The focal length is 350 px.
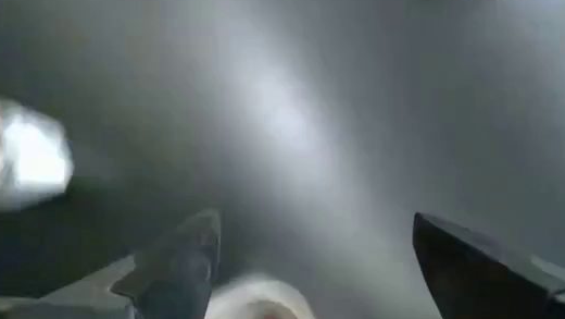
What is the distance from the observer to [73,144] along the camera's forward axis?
0.901 feet

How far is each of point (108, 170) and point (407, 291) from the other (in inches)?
10.51

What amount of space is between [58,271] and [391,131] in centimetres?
29.2

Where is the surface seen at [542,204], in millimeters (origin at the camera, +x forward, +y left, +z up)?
(328, -247, -42)

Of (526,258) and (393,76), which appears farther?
(393,76)

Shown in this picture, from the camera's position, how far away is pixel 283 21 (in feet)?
1.020

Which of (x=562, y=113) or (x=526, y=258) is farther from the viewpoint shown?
(x=562, y=113)

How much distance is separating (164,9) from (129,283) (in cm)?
28.8

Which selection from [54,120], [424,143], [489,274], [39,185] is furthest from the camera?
[424,143]

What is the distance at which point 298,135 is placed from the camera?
0.301 m

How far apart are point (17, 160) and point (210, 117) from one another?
0.134 metres

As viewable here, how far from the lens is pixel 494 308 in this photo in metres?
0.071

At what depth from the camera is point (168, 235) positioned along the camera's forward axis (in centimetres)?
8.5

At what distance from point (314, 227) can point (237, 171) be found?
7.9cm

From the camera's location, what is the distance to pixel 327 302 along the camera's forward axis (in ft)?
0.943

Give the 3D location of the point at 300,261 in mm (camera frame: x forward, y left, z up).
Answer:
(288, -15, -84)

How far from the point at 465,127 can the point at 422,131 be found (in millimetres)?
44

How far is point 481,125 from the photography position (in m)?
0.328

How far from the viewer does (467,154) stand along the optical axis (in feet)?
1.056

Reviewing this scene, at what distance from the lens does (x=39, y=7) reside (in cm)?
28.4

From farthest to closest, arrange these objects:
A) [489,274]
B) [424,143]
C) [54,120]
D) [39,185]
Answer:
[424,143] > [54,120] > [39,185] > [489,274]

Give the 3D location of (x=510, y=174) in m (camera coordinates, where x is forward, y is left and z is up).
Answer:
(0.326, -0.214, -0.014)
